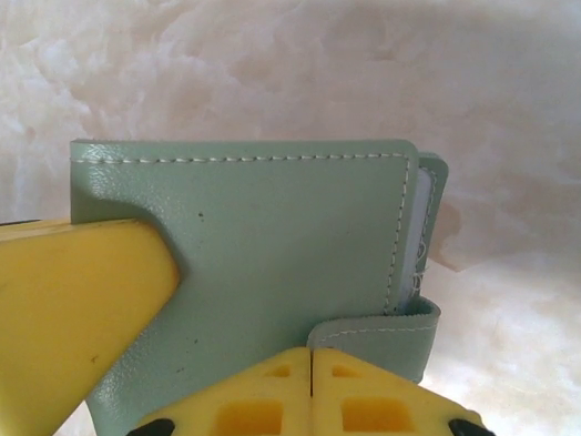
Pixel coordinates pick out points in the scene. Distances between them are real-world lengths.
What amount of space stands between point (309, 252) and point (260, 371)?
0.085 ft

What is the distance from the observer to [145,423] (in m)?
0.066

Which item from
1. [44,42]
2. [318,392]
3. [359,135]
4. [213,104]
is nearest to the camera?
[318,392]

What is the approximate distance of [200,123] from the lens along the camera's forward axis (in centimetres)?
23.6

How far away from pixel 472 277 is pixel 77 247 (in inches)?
5.62

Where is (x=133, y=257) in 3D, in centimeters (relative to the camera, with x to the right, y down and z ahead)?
(-2.8, 0.7, 8.0)

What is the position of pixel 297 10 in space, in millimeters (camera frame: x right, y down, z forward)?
(4, -102, 212)

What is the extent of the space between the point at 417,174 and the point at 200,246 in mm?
47

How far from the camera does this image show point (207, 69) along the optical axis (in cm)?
23.6

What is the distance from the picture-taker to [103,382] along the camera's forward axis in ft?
0.302

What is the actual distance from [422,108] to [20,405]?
16.6 centimetres

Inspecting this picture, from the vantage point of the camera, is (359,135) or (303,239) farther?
(359,135)

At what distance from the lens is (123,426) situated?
0.316ft

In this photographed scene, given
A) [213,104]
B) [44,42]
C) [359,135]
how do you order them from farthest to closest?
[44,42], [213,104], [359,135]

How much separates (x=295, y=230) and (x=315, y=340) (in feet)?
0.083

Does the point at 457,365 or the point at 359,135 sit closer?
the point at 457,365

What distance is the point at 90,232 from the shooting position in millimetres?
76

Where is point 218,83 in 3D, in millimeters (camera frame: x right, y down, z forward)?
(-38, -71, 231)

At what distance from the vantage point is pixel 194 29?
0.795 ft

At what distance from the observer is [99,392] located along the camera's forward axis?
0.304 ft

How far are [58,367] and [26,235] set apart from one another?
22 mm

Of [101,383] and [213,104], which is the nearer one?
[101,383]

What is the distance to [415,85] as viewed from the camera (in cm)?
18.2
